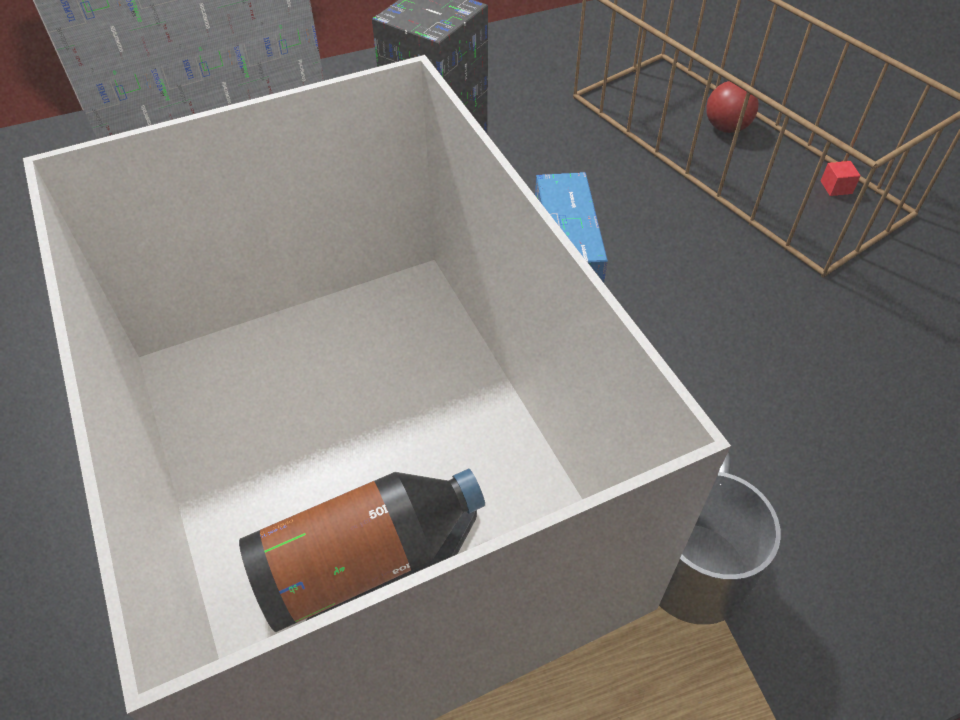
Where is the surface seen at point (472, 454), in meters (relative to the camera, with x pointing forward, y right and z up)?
(0.657, -0.006, -0.077)

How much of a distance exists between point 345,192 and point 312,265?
0.267 feet

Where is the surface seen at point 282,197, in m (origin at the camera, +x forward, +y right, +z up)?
(0.663, -0.163, 0.134)

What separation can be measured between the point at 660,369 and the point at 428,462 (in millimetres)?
269

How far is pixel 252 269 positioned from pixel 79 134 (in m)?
0.40

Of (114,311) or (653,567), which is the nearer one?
(653,567)

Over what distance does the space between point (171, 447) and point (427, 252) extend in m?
0.30

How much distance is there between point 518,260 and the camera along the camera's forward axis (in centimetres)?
58.0

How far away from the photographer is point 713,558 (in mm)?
599

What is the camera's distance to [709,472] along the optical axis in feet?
1.38

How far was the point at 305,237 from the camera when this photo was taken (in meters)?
0.70

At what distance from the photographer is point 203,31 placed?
0.65 meters

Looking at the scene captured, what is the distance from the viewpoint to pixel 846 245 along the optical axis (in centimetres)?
81.4

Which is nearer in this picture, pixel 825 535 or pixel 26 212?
pixel 825 535

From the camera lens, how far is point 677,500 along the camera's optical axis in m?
0.43

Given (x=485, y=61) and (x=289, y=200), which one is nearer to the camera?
(x=289, y=200)

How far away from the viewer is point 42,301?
0.77 metres

